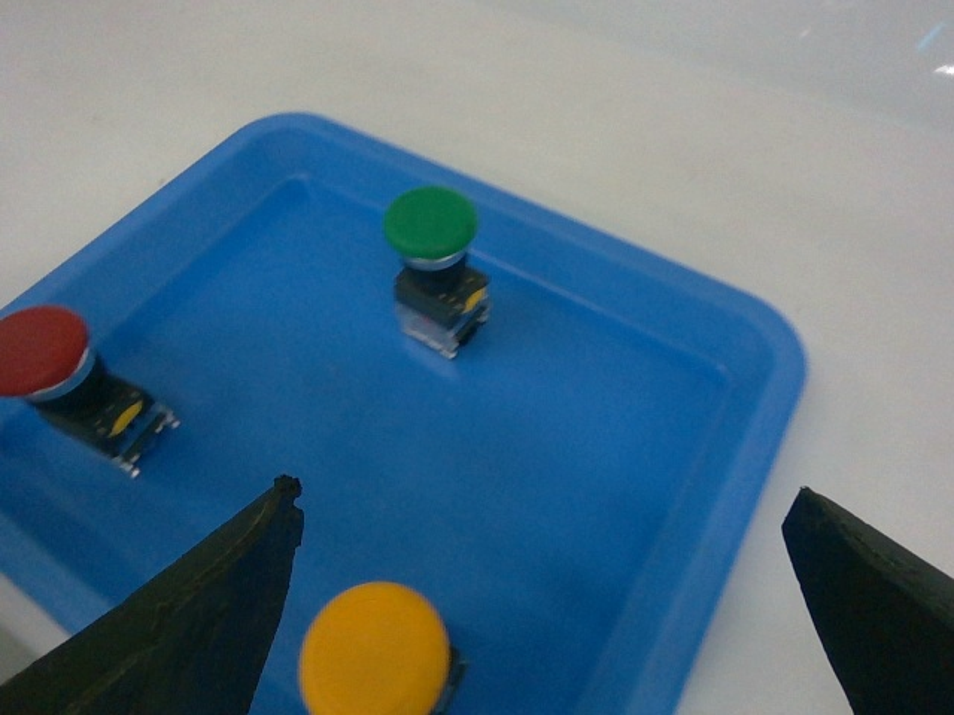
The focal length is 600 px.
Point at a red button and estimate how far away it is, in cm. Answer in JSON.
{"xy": [45, 338], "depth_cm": 21.9}
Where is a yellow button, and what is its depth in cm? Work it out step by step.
Pixel: (376, 651)
Endpoints: (303, 648), (449, 648)
Apparent span = 449 - 303 = 146 px
Real span ≈ 3.8 cm
Distance from the camera = focal length × real span / apparent span = 600 × 3.8 / 146 = 15.6 cm
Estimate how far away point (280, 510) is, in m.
0.09
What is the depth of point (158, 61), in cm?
45.9
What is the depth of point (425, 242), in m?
0.24
